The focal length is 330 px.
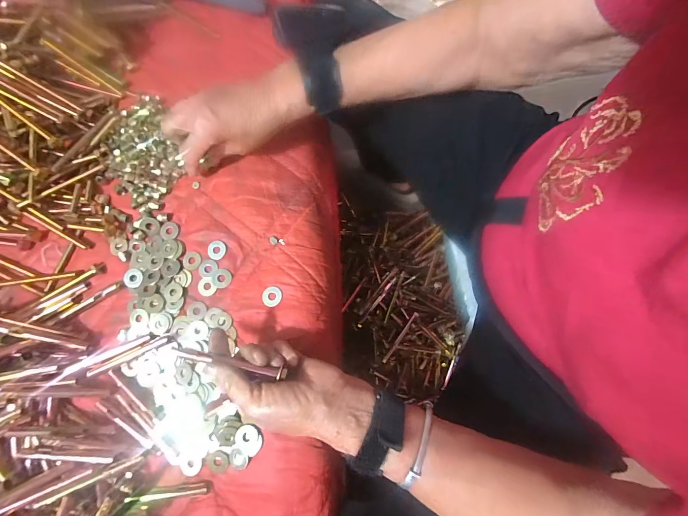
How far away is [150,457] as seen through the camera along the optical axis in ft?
1.098

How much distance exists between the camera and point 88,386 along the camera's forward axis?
34.8cm

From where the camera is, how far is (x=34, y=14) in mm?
405

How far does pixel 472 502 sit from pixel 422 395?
472mm

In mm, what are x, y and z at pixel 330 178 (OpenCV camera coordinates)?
(-18, -104, 441)

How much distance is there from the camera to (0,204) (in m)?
0.407

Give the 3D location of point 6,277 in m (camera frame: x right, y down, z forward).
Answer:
(-0.394, 0.023, 0.389)

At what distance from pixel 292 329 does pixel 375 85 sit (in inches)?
10.23

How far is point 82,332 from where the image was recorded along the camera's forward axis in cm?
37.0

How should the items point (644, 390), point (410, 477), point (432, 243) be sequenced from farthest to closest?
point (432, 243)
point (410, 477)
point (644, 390)

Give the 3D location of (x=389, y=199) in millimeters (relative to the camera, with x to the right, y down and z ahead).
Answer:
(111, -145, 823)

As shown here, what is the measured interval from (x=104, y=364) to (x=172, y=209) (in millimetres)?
183

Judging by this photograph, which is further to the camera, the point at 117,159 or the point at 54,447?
the point at 117,159

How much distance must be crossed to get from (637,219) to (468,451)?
20.9cm

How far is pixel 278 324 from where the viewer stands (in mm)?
357

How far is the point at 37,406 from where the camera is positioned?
348 mm

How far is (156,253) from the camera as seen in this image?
38.5cm

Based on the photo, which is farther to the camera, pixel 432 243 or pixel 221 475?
pixel 432 243

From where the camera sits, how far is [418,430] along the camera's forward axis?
27.4 centimetres

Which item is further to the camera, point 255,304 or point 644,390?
point 255,304

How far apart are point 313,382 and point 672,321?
0.247 m

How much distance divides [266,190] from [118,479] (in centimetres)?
32.1

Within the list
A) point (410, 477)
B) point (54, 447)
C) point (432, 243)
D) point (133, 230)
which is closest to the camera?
point (410, 477)
